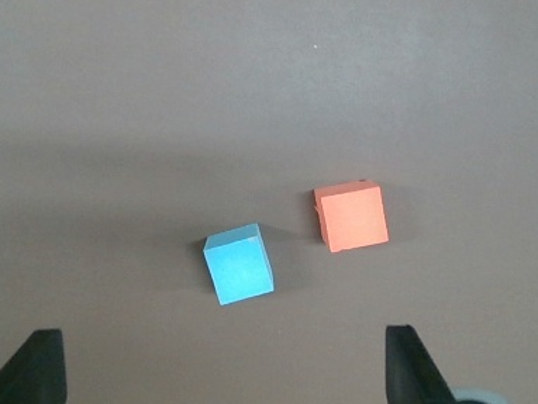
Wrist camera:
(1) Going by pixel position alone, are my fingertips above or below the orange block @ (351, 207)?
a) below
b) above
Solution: a) below
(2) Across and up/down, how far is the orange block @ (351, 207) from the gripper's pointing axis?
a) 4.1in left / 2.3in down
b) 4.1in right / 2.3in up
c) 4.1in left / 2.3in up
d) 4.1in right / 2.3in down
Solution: d) 4.1in right / 2.3in down
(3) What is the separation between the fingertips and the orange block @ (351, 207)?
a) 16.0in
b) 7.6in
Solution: a) 16.0in
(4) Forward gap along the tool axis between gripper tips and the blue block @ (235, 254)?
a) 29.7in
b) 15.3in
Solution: b) 15.3in
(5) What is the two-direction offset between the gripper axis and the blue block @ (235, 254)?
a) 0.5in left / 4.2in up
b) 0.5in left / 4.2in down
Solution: b) 0.5in left / 4.2in down
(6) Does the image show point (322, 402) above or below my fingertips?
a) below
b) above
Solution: a) below
